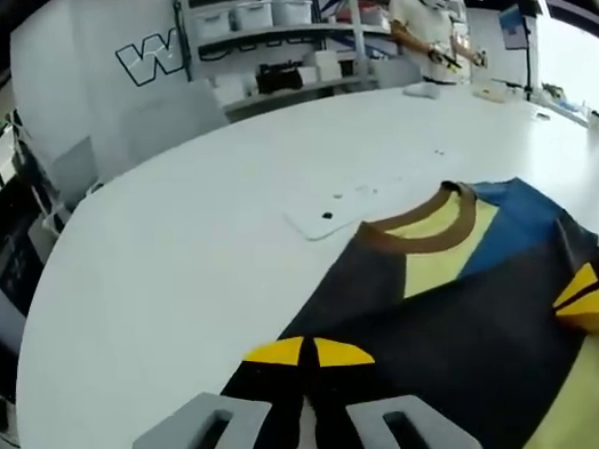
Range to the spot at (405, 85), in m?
About 1.021 metres
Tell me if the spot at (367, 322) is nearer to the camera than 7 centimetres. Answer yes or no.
No
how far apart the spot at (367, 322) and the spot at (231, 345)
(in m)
About 0.088 metres
